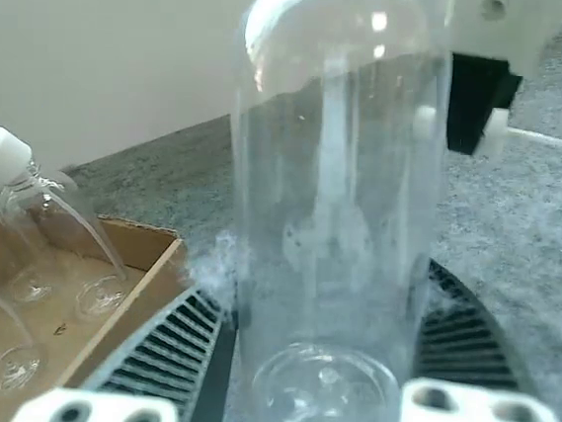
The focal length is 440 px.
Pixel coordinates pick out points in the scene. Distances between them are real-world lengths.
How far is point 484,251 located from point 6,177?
257 mm

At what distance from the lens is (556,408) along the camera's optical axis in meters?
0.190

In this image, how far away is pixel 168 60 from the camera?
414mm

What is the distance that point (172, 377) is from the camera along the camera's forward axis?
9.0cm

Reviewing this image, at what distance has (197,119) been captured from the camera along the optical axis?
1.487 ft

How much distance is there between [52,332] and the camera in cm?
27.2

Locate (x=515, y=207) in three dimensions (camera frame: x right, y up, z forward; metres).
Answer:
(0.146, 0.003, 0.284)

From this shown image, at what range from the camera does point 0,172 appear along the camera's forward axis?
209 millimetres

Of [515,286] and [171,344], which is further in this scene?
[515,286]

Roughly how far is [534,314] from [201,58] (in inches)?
13.57

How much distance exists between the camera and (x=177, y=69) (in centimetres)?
42.1

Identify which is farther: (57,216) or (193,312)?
(57,216)

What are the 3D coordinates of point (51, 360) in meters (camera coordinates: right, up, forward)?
(-0.131, -0.085, 0.255)

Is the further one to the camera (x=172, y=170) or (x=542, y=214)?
(x=172, y=170)

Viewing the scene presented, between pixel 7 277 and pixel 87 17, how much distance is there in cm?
22.2

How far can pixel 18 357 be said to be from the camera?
0.858 feet

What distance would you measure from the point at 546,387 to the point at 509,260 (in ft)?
0.246

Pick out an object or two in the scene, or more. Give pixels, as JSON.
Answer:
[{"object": "clear uncapped plastic bottle", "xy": [335, 212]}]
